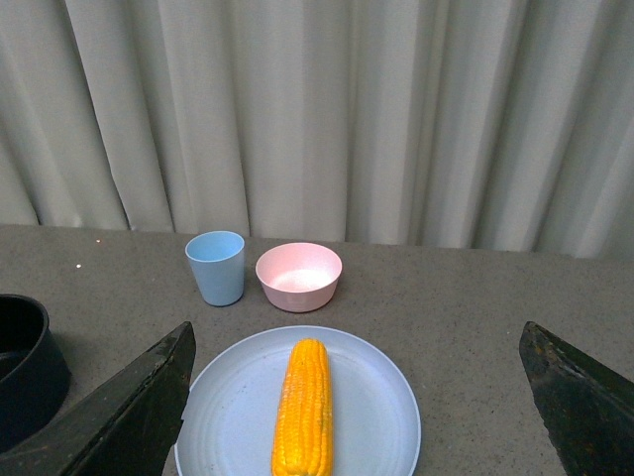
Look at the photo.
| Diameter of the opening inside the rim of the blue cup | 2.9 inches |
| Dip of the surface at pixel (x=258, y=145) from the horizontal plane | 86 degrees |
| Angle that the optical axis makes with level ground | 29 degrees |
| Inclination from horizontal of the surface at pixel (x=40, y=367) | 88 degrees |
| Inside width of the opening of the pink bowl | 4.6 inches |
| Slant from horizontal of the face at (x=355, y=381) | 6 degrees |
